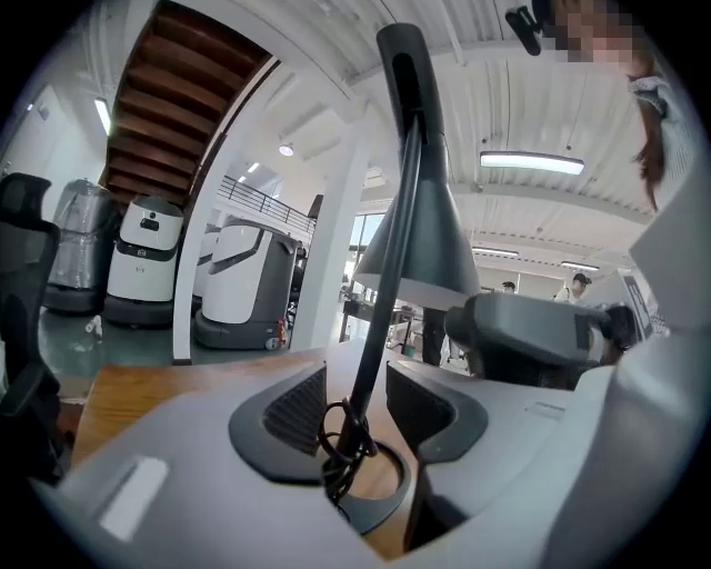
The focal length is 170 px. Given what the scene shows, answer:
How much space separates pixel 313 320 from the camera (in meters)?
1.181

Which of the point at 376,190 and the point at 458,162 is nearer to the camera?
the point at 458,162

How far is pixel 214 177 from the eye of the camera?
0.690 meters

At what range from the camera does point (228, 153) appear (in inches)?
27.72

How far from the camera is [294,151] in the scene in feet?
16.917

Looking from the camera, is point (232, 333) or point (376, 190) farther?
point (376, 190)

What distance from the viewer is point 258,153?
4611 millimetres

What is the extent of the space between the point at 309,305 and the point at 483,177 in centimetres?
288.3

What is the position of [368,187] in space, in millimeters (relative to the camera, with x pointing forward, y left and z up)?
(6154, -509, 3811)

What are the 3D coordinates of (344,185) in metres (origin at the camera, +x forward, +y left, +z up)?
(1.208, 0.082, 0.768)

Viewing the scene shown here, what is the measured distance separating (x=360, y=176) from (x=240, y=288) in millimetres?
1340

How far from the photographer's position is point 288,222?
6.551 meters

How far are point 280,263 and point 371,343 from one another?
1412 mm

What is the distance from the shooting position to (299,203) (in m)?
6.559

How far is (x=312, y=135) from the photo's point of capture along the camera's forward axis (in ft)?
14.215

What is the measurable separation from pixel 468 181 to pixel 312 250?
2.607m

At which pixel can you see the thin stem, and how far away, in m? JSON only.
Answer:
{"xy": [374, 345], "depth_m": 0.098}

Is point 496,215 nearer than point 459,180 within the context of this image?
No
